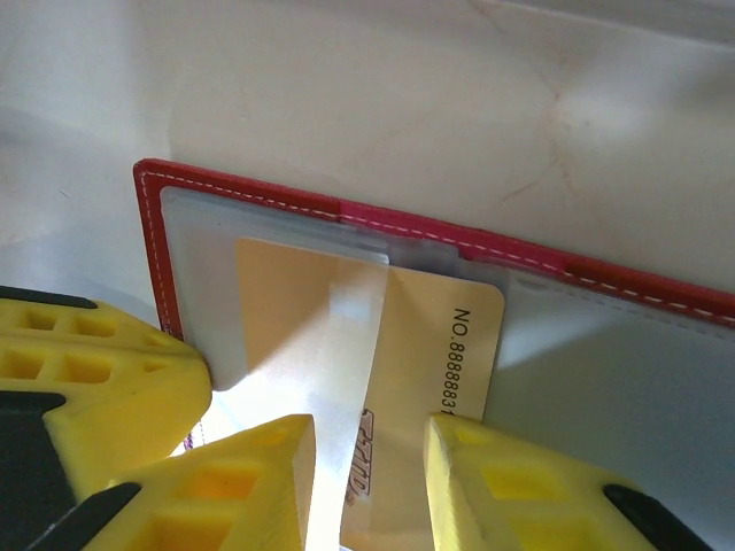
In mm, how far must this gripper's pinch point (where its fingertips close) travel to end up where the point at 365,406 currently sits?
11

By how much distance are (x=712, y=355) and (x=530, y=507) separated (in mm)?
37

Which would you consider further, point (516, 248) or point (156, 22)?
point (156, 22)

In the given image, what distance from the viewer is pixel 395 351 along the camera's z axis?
0.311 ft

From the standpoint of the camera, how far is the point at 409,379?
9.6 cm

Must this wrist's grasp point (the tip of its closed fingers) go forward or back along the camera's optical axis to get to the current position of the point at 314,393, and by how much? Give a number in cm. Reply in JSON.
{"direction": "forward", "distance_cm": 1.8}

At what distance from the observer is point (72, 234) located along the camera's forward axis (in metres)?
0.15

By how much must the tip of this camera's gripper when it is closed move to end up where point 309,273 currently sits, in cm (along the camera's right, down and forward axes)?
(-1.3, -3.4, 0.4)

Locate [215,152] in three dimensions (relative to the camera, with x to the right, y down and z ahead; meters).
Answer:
(-0.034, -0.028, 0.102)

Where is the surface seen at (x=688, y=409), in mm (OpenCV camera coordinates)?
(52, 22, 72)

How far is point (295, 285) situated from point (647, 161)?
0.228ft

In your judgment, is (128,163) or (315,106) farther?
(128,163)

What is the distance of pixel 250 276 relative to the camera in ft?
0.35

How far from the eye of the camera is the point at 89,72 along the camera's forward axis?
0.11 m

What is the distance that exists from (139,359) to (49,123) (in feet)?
0.26

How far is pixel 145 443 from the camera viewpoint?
0.10 m

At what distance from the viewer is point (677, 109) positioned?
59 millimetres

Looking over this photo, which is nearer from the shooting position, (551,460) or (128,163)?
(551,460)

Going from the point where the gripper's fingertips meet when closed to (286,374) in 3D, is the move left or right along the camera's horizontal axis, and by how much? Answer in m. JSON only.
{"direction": "left", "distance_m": 0.021}

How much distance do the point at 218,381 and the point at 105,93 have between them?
3.24 inches

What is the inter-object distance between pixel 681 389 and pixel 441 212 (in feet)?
0.16

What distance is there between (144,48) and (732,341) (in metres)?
0.13

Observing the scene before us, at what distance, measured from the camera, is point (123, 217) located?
130mm

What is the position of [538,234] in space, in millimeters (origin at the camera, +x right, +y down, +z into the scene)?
(28, -7, 74)

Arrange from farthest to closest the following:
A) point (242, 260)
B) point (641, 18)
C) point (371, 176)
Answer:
point (242, 260)
point (371, 176)
point (641, 18)

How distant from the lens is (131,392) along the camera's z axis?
9.9cm

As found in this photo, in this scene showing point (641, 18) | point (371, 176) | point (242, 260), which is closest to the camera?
point (641, 18)
